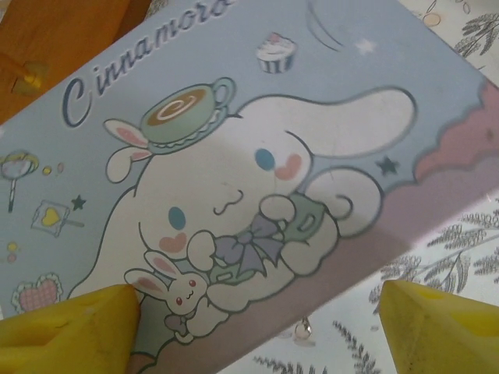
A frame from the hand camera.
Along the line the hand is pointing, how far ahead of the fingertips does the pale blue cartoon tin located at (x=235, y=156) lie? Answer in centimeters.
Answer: Approximately 2.0cm.
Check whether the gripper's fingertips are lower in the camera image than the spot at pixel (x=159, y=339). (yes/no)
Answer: No.
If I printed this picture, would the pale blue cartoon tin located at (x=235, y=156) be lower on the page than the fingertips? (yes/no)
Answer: No.
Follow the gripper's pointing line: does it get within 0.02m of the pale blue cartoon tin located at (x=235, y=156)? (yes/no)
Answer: no
